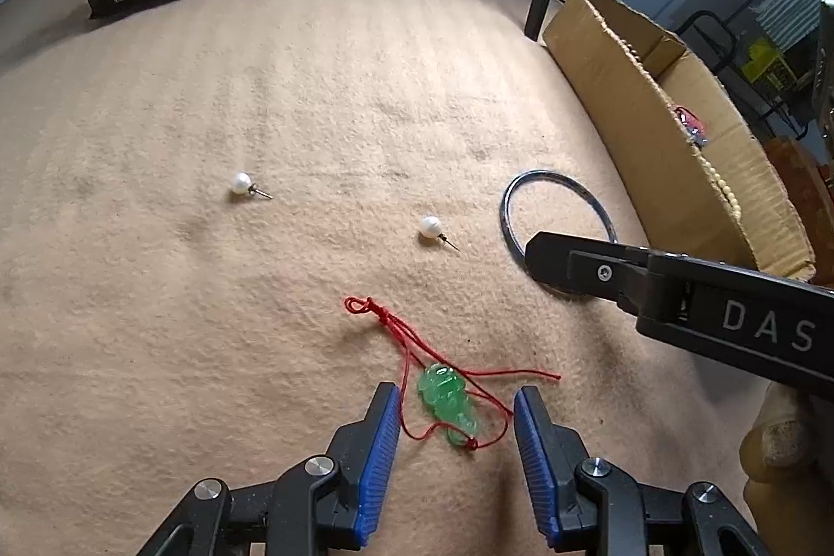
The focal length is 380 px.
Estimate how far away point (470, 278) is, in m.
0.155
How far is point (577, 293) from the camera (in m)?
0.173
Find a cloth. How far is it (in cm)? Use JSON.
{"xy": [162, 334], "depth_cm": 10.4}
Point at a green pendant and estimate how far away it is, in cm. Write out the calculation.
Location: (441, 387)
Edge pixels: (428, 368), (475, 434)
Apparent span = √((475 - 428)² + (434 - 368)²) = 81 px
Actual span ≈ 3.0 cm
Distance = focal length · actual span / apparent span = 380 · 3.0 / 81 = 14.1 cm
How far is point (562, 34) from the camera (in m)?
0.234
